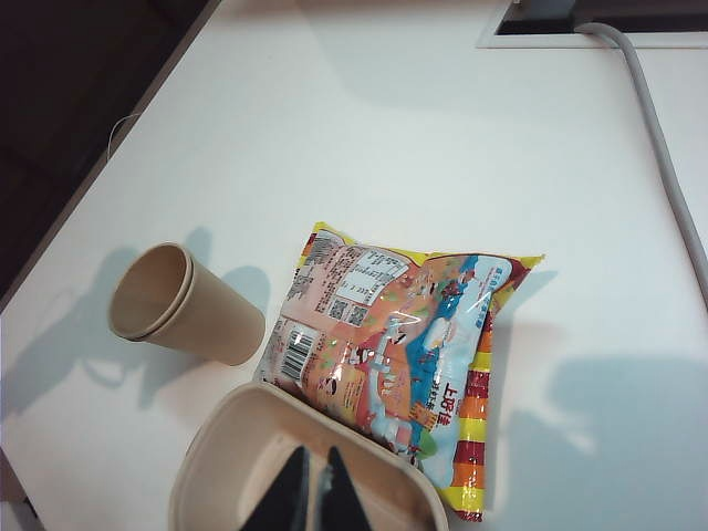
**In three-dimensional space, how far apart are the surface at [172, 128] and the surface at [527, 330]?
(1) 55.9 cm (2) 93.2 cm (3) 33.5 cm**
1

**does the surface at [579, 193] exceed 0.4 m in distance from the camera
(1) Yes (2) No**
2

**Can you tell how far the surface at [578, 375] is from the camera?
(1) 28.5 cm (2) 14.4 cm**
1

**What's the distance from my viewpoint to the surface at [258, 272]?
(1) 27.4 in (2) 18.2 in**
2

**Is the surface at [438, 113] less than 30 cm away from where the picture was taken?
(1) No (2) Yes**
1

